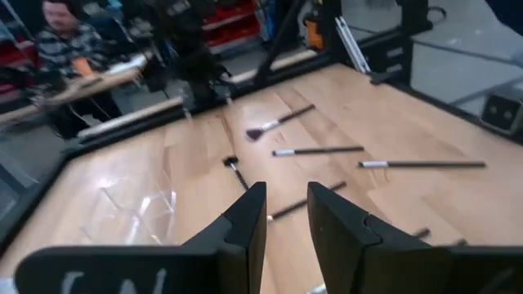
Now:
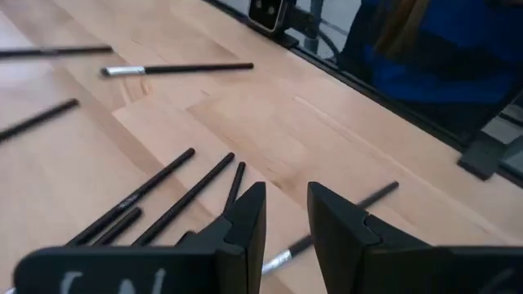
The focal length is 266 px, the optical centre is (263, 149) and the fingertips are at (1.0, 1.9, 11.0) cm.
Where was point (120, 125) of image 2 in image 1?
[372, 201]
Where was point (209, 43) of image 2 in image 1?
[441, 143]
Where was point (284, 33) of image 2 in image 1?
out of view
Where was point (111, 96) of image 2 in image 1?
[365, 181]
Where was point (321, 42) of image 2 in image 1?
out of view
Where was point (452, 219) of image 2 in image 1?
out of view
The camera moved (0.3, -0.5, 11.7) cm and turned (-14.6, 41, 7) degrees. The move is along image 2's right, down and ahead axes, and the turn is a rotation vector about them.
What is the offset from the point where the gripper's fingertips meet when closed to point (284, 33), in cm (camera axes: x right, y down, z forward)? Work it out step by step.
In image 1: out of view, so can't triangulate
Estimated depth ~ 30.5 cm
Right of the camera ~ 2.4 cm
Down from the camera ~ -13.5 cm
From the fingertips = (right, down, depth) - fingertips = (2.4, -13.5, 30.5) - (1.0, 1.9, 11.0) = (1.4, -15.4, 19.5) cm
Between the fingers? no
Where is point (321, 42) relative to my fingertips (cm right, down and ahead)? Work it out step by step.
In image 1: out of view, so can't triangulate
Estimated depth ~ 29.4 cm
Right of the camera = (x - centre x) * depth / focal length = (321 - 263) * 29.4 / 266 = 6.4 cm
Down from the camera = (y - centre y) * depth / focal length = (42 - 149) * 29.4 / 266 = -11.8 cm
From the fingertips = (right, down, depth) - fingertips = (6.4, -11.8, 29.4) - (1.0, 1.9, 11.0) = (5.4, -13.7, 18.4) cm
Between the fingers? no
